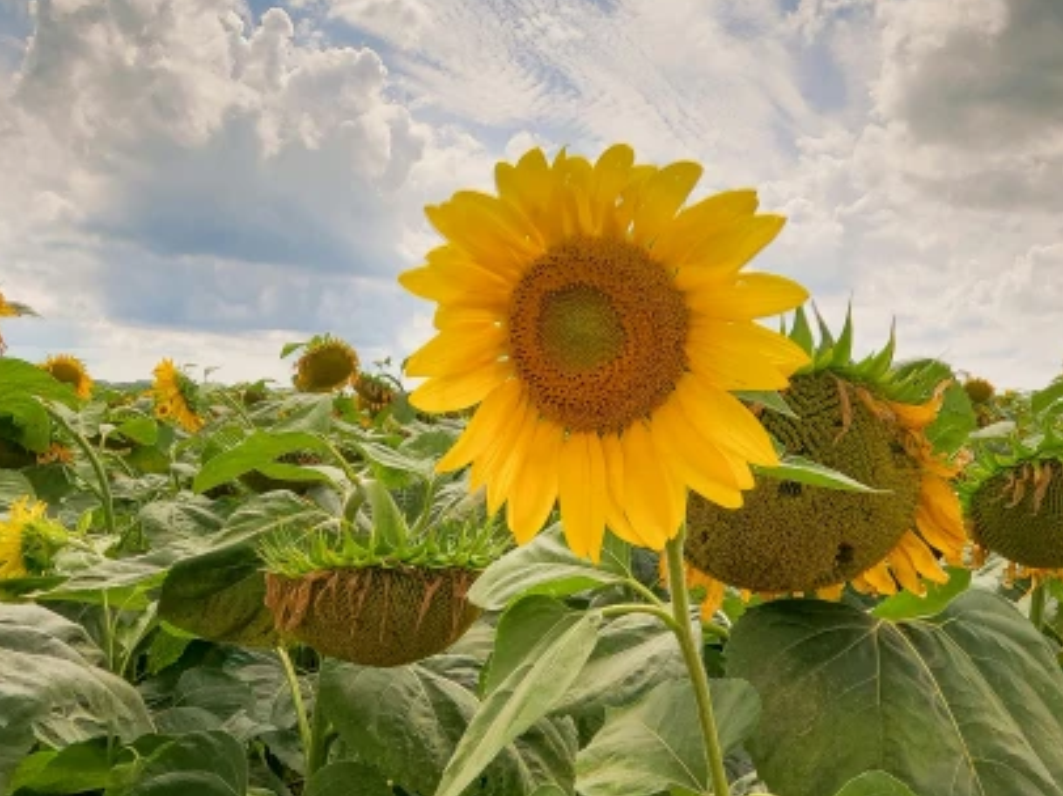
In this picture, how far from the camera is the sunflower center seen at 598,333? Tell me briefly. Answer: Maybe 782 millimeters.
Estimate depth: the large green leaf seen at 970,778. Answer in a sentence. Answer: It's 713 millimeters away.
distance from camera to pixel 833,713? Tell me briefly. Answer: 722 millimeters.
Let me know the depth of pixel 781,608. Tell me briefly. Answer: About 785 millimeters.
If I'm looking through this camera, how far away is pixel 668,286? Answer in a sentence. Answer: That's 762 millimeters.
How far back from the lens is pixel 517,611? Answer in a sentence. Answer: I'd estimate 732 millimeters.
